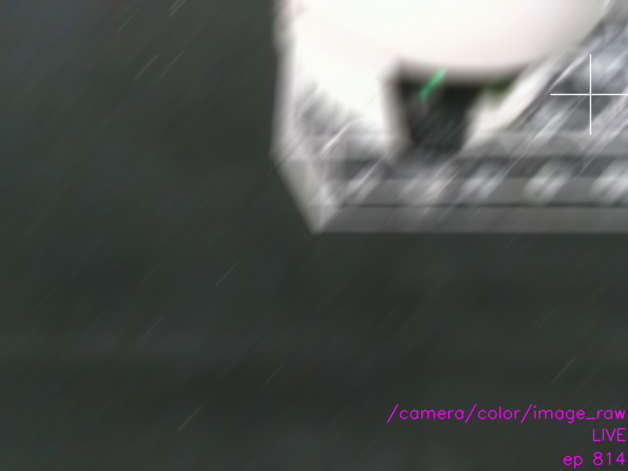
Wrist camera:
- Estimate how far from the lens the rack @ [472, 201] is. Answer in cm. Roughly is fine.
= 24
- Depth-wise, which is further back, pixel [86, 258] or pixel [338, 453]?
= pixel [86, 258]
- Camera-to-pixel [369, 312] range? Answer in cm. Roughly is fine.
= 23
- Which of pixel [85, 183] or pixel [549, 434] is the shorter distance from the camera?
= pixel [549, 434]
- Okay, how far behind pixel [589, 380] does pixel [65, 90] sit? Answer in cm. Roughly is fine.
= 8
